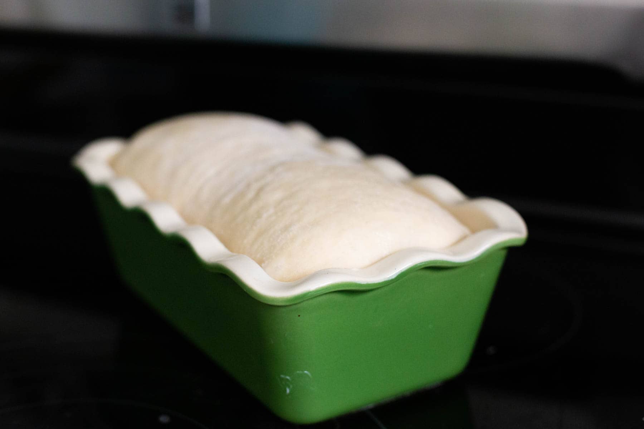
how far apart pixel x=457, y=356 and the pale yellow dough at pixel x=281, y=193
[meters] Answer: ~0.121 meters
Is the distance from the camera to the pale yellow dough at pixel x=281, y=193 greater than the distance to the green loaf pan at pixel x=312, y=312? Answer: Yep
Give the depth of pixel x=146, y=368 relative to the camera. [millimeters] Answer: ~519 millimeters
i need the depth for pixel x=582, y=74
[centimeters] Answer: ~62.1 centimeters
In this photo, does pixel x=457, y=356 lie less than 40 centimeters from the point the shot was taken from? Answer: Nope
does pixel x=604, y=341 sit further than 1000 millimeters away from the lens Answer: Nope
